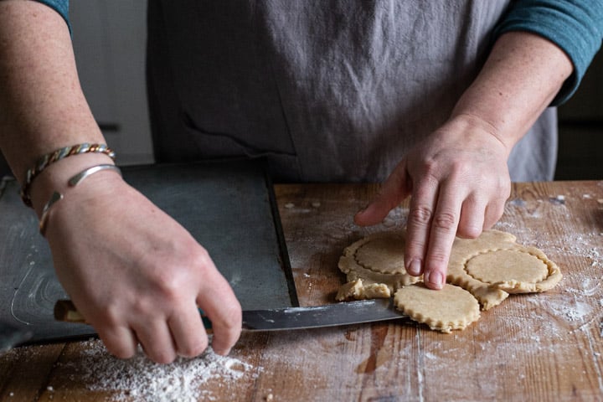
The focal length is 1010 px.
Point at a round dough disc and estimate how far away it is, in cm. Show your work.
Pixel: (507, 266)
Edges: (465, 265), (548, 269)
Apparent size = sqrt((548 - 465)^2 + (269 - 265)^2) = 83 px
True size: about 7.1 cm
Depth = focal length * true size / apparent size = 1010 * 7.1 / 83 = 86.4 cm
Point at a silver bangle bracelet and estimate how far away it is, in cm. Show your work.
Pixel: (71, 183)
Edges: (39, 222), (110, 164)
Apparent size = sqrt((110 - 39)^2 + (222 - 164)^2) = 92 px
True size: about 6.6 cm
Depth = focal length * true size / apparent size = 1010 * 6.6 / 92 = 72.5 cm
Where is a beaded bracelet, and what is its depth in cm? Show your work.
Pixel: (59, 157)
Edges: (21, 187), (105, 144)
Apparent size = sqrt((105 - 21)^2 + (187 - 144)^2) = 94 px
True size: about 7.0 cm
Depth = focal length * true size / apparent size = 1010 * 7.0 / 94 = 75.2 cm
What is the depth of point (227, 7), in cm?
97.1
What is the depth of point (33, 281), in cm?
86.9
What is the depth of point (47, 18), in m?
0.804
